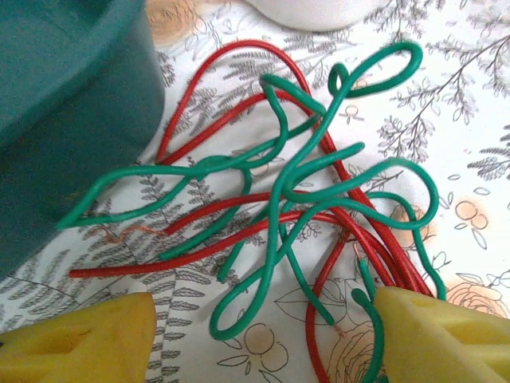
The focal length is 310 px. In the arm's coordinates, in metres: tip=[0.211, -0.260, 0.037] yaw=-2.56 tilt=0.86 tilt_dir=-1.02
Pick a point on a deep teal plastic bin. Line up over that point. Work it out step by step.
Deep teal plastic bin: at (82, 91)
Spot straight below the gripper: (262, 308)
Gap right in the picture ≈ -0.046 m
Gap up in the picture ≈ 0.050 m
Picture right, in the arm's axes = (cos(yaw), sin(yaw)) = (cos(-2.56), sin(-2.56)) = (-0.836, -0.549)
Picture up, in the arm's axes = (-sin(yaw), cos(yaw)) = (0.549, -0.836)
Move = gap right × picture right + gap up × picture up = -0.046 × (-0.836, -0.549) + 0.050 × (0.549, -0.836) = (0.066, -0.017) m
Target = tip + move = (0.211, -0.260) + (0.066, -0.017) = (0.277, -0.277) m
Length of the move = √(0.066² + (-0.017)²) = 0.068 m
Lined up before moving (within 0.02 m)? 0.068 ≥ 0.02, so no
